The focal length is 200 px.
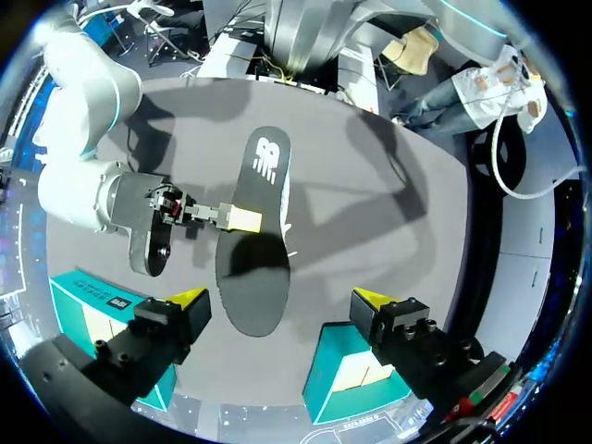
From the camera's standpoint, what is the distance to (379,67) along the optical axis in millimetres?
1277

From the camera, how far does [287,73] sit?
67.8 centimetres

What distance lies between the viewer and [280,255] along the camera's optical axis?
8.89 inches

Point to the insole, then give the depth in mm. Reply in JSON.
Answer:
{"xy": [254, 296], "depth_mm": 213}

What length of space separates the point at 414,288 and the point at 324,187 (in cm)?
45.0

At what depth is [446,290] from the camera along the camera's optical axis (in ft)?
1.842

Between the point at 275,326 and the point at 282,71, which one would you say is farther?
the point at 282,71

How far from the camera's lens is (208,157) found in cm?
41.0

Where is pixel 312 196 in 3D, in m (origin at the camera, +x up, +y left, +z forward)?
(0.058, -0.054, 0.453)

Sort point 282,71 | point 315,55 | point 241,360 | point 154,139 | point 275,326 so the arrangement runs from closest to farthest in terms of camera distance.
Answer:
point 275,326
point 154,139
point 241,360
point 315,55
point 282,71

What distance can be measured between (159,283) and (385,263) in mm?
594

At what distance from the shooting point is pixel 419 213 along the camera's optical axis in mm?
518

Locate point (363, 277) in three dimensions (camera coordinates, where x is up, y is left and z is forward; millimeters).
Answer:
(-148, -196, 479)

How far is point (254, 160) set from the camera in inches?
9.13

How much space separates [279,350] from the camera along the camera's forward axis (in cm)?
43.7

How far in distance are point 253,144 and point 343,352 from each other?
421 millimetres

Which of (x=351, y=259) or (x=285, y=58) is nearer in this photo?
(x=351, y=259)

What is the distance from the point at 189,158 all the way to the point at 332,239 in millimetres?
393
